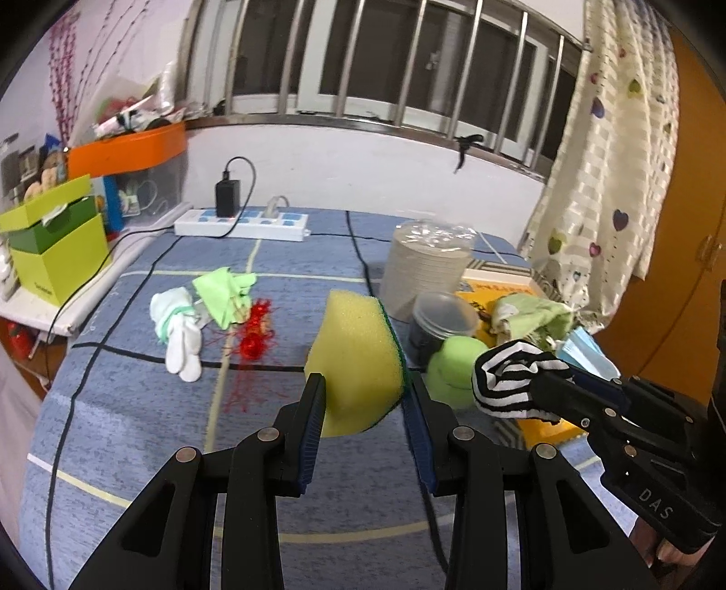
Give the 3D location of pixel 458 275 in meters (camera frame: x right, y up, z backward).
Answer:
(0.108, 0.037, -0.301)

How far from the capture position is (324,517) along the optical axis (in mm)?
158

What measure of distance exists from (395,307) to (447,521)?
9.44 inches

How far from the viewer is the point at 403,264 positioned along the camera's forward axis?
29.3 cm

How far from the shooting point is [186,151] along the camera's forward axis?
52.7cm

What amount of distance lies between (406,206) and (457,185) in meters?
0.15

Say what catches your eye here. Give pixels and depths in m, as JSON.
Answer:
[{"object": "red tassel ornament", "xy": [254, 336], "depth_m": 0.264}, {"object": "light green cloth", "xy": [225, 291], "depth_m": 0.303}, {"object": "power strip", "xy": [241, 225], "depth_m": 0.446}, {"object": "white sock", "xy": [179, 327], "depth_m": 0.234}]

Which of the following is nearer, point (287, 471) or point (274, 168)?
point (287, 471)

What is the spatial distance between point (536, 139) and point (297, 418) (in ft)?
3.02

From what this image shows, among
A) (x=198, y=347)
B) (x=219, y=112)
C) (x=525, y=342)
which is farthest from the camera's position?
(x=219, y=112)

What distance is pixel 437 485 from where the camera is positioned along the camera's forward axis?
63 mm

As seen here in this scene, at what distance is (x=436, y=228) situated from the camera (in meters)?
0.29

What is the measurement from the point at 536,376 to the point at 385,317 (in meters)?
0.09

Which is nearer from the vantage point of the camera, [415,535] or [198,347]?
[415,535]

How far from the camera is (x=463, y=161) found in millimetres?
611

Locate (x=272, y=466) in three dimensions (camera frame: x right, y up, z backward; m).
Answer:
(-0.025, -0.045, -0.067)

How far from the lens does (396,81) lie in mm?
541

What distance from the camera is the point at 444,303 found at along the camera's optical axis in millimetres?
287
